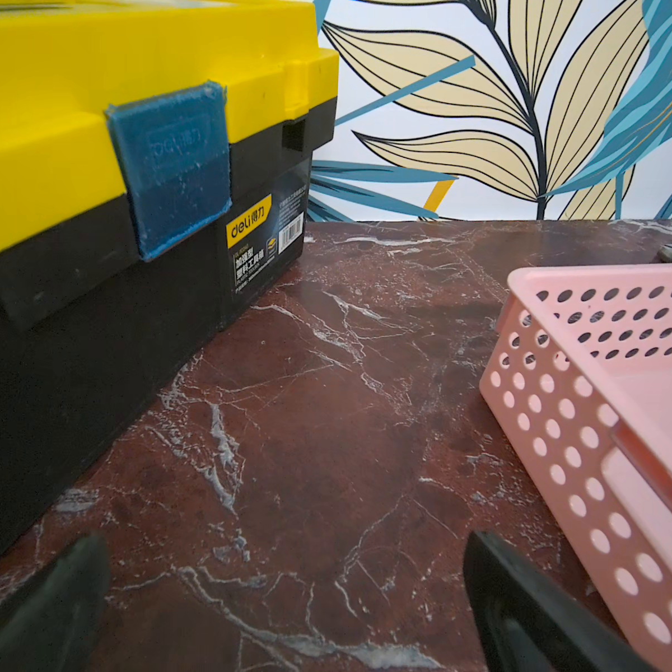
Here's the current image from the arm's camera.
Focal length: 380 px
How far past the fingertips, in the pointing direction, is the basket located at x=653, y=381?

It's 15.7 cm.

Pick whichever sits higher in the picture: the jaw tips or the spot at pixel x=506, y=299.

The spot at pixel x=506, y=299 is higher in the picture.

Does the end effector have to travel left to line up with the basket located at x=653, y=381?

No

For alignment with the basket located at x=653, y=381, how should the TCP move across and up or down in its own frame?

Go 25.7 cm right and 5.8 cm down.

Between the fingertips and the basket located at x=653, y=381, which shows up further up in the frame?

The basket located at x=653, y=381 is further up in the frame.

